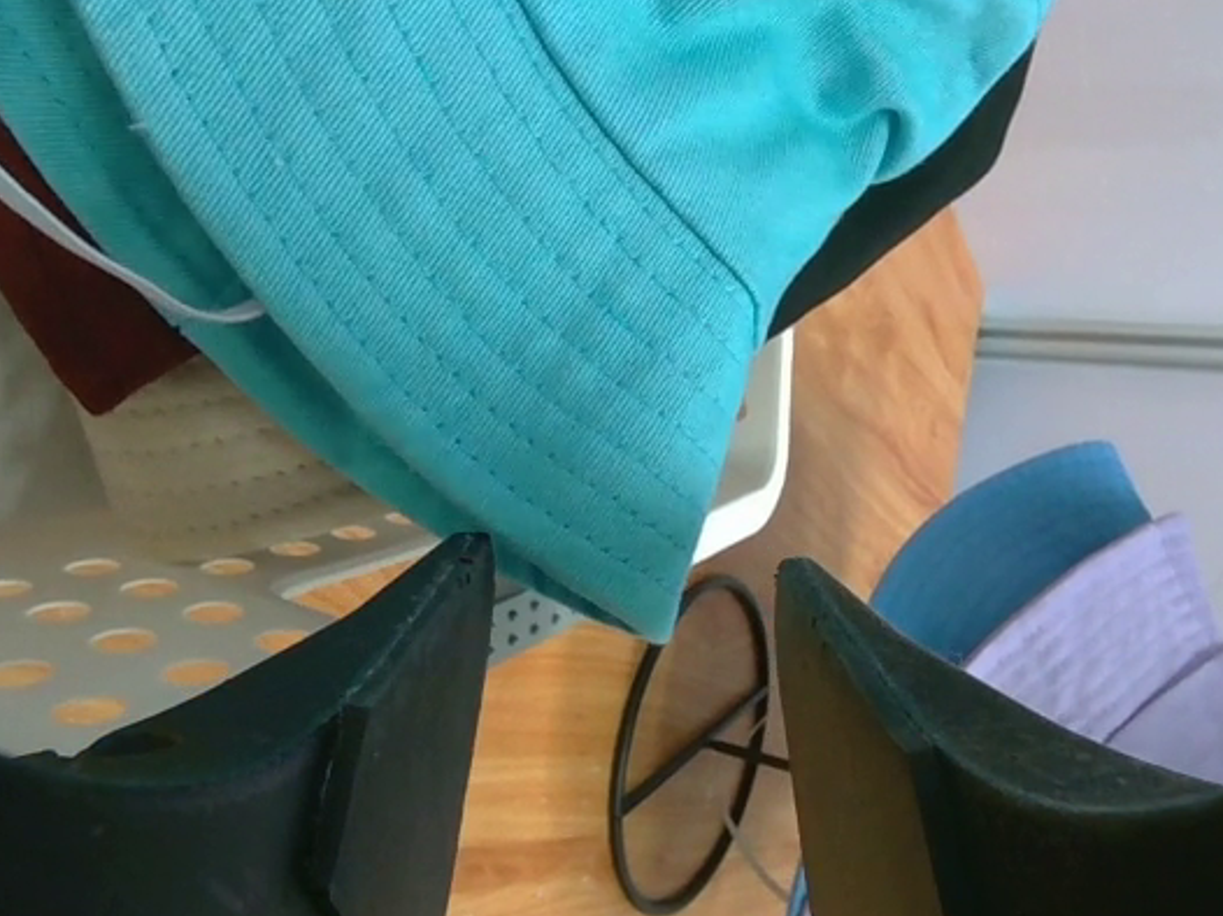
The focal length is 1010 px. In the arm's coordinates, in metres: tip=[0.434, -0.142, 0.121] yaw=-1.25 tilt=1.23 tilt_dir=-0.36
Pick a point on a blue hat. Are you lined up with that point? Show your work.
Blue hat: at (526, 103)
Going straight down, the gripper lands at: (369, 538)
Error right in the image ~ -0.021 m, ignoring height (the point only appears right of the landing spot because of the viewpoint)
Error up in the image ~ 0.064 m
Image right, in the arm's axes = (cos(yaw), sin(yaw)) = (cos(-1.25), sin(-1.25)) = (0.315, -0.949)
Image up, in the arm's axes = (-sin(yaw), cos(yaw)) = (0.949, 0.315)
Move = error right * image right + error up * image up = -0.021 * (0.315, -0.949) + 0.064 * (0.949, 0.315) = (0.054, 0.040) m
Target = tip + move = (0.434, -0.142) + (0.054, 0.040) = (0.488, -0.102) m
Distance to move = sqrt(0.054**2 + 0.040**2) = 0.067 m
Lined up (within 0.02 m)? 0.067 >= 0.02, so no
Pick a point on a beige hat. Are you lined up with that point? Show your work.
Beige hat: at (217, 487)
Going straight down, the gripper lands at: (369, 538)
Error right in the image ~ -0.017 m
Error up in the image ~ 0.009 m
Image right, in the arm's axes = (cos(yaw), sin(yaw)) = (cos(-1.25), sin(-1.25)) = (0.315, -0.949)
Image up, in the arm's axes = (-sin(yaw), cos(yaw)) = (0.949, 0.315)
Move = error right * image right + error up * image up = -0.017 * (0.315, -0.949) + 0.009 * (0.949, 0.315) = (0.003, 0.019) m
Target = tip + move = (0.434, -0.142) + (0.003, 0.019) = (0.437, -0.123) m
Distance to move = sqrt(0.003**2 + 0.019**2) = 0.019 m
Lined up (within 0.02 m)? 0.019 < 0.02, so yes
